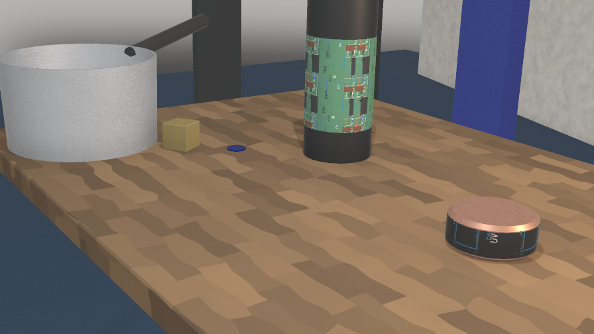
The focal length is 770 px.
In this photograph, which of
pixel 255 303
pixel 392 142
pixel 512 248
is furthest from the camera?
pixel 392 142

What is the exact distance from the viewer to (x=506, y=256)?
0.69 metres

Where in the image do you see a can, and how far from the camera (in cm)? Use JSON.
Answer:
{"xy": [492, 228], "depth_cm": 68.0}

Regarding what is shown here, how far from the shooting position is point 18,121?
0.94 meters

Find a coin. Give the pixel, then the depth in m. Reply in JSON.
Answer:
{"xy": [236, 148], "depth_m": 1.006}

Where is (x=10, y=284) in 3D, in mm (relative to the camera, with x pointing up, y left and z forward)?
(-375, 911, 2437)

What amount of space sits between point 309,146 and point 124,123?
9.21 inches

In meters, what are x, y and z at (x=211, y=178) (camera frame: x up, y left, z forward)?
(-0.014, 0.099, 0.893)

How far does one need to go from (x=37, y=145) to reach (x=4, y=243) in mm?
1965

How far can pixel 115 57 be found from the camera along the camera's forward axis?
1.09 meters

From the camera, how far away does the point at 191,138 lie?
3.270 feet

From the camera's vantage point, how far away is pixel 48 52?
106.8 cm

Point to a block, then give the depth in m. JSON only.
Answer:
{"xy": [181, 134], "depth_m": 0.984}

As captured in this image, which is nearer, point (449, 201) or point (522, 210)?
point (522, 210)

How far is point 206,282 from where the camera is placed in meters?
0.64

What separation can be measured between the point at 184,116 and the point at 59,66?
0.20m

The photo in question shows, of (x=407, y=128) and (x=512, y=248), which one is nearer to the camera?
(x=512, y=248)

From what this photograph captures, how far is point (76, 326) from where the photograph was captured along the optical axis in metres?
2.20

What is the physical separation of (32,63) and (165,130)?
0.22 m

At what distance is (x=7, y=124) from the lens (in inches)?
37.96

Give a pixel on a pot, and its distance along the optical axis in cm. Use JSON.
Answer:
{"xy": [84, 97], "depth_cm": 91.6}
